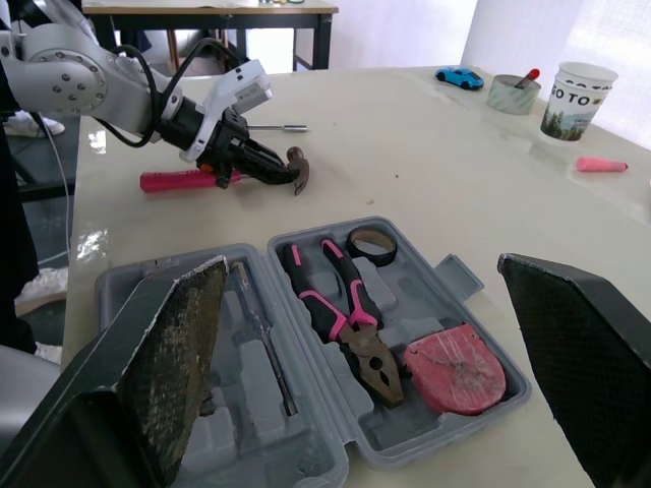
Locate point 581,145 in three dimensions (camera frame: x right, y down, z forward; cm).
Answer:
(38.7, -14.7, 59.8)

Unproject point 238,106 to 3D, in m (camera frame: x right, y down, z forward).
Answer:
(-0.084, -0.131, 0.381)

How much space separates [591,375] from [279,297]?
0.757 feet

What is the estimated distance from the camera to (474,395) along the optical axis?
233 millimetres

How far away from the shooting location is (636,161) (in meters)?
0.58

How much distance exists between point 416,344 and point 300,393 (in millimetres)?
82

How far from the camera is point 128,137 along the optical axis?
461mm

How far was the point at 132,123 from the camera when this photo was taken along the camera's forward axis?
0.36 m

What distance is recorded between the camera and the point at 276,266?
1.012 feet

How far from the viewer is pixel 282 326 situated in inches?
10.35

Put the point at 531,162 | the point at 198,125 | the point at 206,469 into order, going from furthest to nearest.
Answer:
the point at 531,162, the point at 198,125, the point at 206,469

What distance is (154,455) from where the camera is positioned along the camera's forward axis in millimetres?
61

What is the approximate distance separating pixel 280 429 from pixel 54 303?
1.03 m

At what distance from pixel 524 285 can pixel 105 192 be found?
1.388 ft

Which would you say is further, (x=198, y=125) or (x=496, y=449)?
(x=198, y=125)

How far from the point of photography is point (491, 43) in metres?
0.81

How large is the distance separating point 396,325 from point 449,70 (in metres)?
0.64

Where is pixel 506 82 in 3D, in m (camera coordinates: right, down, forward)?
(0.305, -0.270, 0.669)

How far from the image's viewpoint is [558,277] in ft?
0.25

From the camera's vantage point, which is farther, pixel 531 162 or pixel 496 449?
pixel 531 162

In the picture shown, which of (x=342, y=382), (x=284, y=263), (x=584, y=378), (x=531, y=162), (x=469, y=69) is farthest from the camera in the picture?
(x=469, y=69)

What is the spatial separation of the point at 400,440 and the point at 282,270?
0.14 m

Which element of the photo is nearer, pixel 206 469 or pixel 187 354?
pixel 187 354
